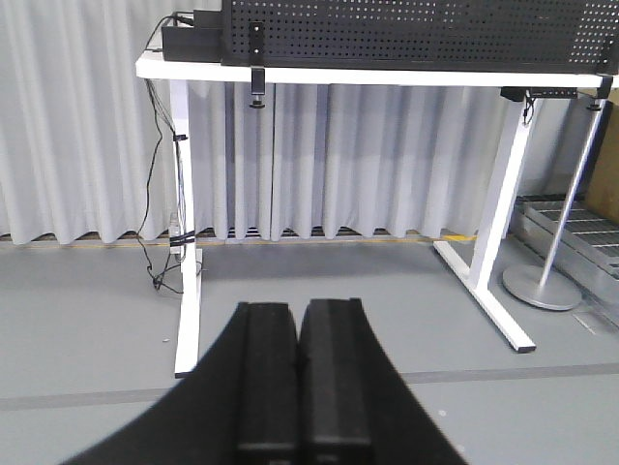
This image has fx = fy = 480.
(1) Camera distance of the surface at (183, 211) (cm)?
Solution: 141.5 centimeters
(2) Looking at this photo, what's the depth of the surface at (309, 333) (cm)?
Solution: 9.9 centimeters
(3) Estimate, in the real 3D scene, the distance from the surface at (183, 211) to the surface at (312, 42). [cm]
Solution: 63.9 centimeters
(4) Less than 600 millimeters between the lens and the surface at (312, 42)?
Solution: no
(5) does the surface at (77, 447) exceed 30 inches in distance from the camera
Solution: yes
